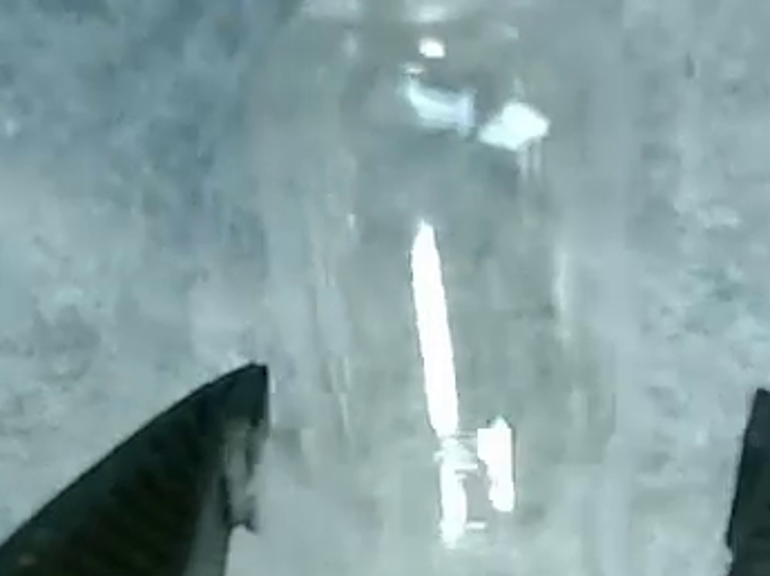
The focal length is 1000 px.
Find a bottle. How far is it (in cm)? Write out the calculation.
Pixel: (445, 380)
Edge pixels: (270, 297), (593, 271)
Size in pixels = √((593 - 270)² + (297 - 271)²) = 324 px
Actual size ≈ 4.5 cm
Depth = focal length · actual size / size in pixels = 1000 · 4.5 / 324 = 13.9 cm
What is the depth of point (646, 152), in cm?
13.2
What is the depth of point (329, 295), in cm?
14.3
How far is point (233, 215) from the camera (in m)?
0.14
